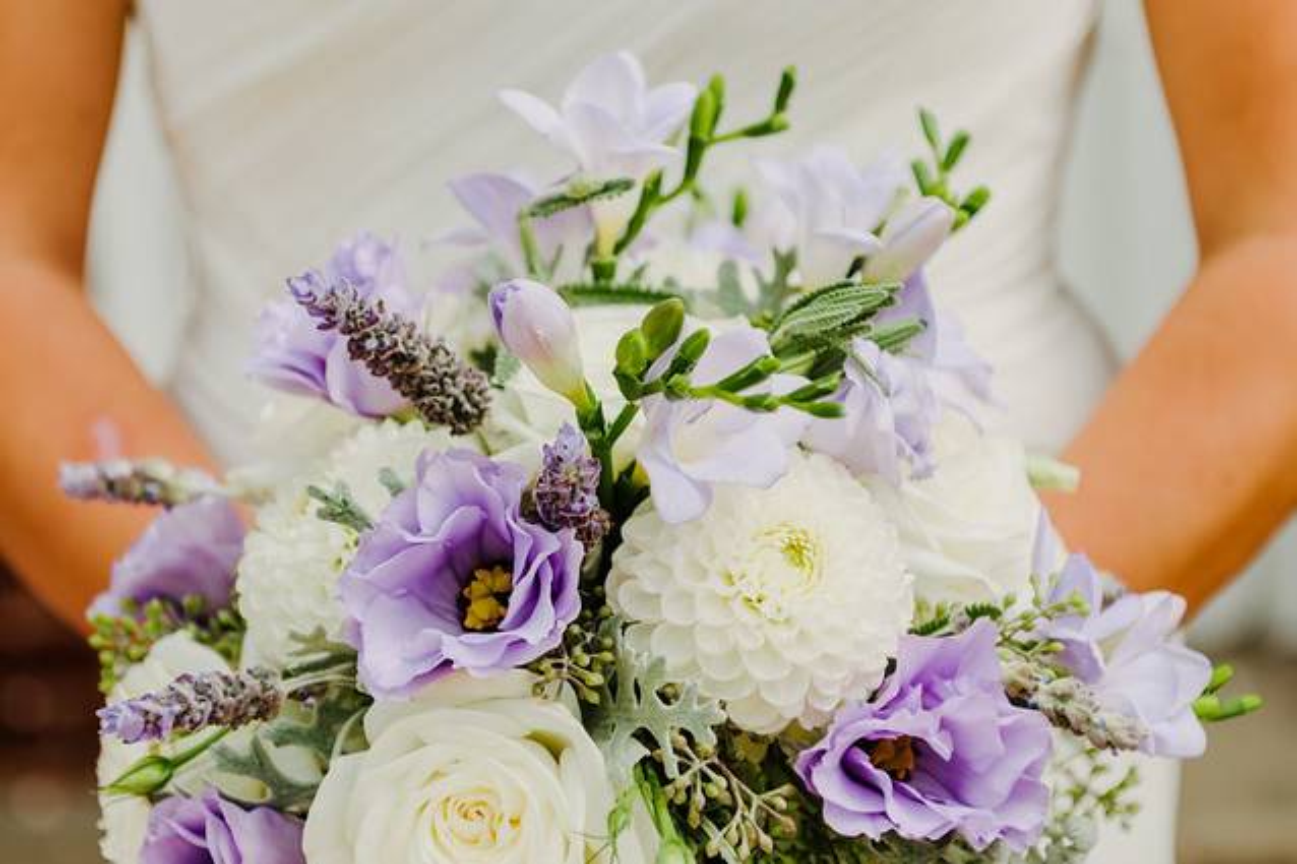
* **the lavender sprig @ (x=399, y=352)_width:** 16 mm.
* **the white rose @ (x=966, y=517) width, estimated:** 53 mm.
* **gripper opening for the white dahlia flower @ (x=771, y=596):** 81 mm.
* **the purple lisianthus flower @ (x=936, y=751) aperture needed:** 68 mm.
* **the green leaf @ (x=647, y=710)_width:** 30 mm.
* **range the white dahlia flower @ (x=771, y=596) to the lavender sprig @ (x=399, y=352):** 121 mm.
